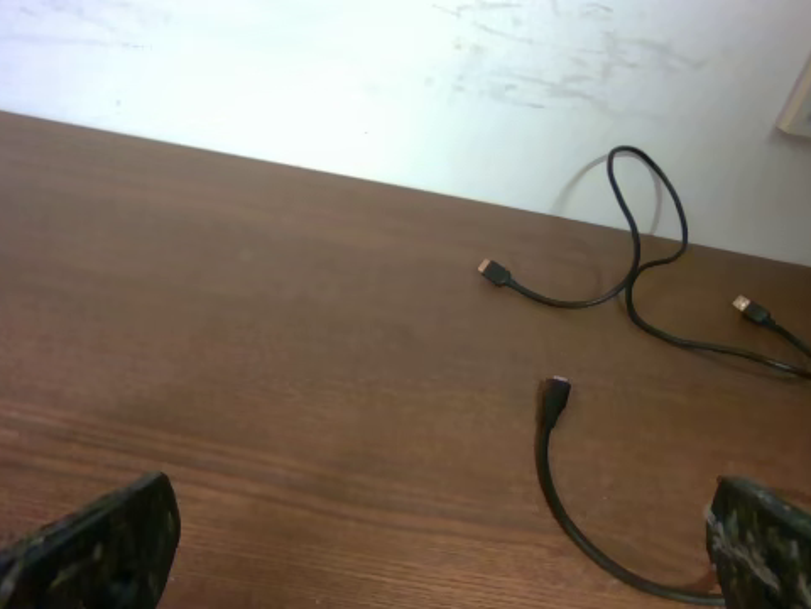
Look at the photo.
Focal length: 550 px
Do you need to move left to be aligned with the small plug at pixel (490, 269)?
no
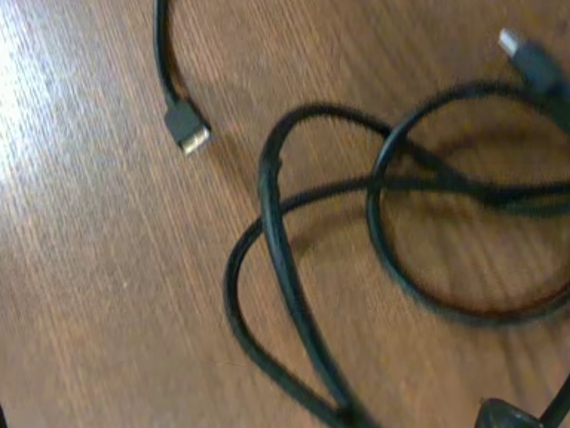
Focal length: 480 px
Do you need to move left to be aligned with the small plug at pixel (189, 128)?
yes
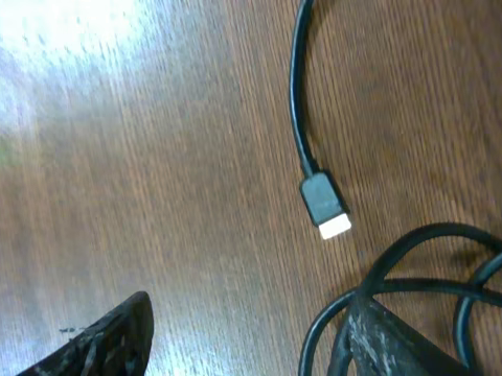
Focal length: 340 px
Do you need to move left to be aligned with the small plug at pixel (324, 204)?
no
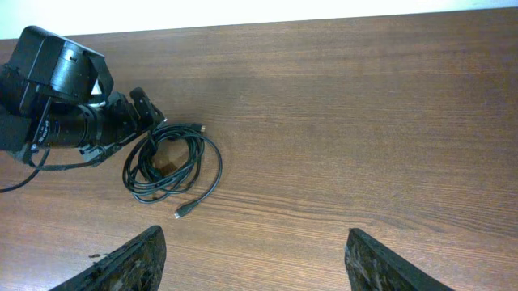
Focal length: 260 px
Do you need to move left to be aligned with the small plug at pixel (186, 208)?
yes
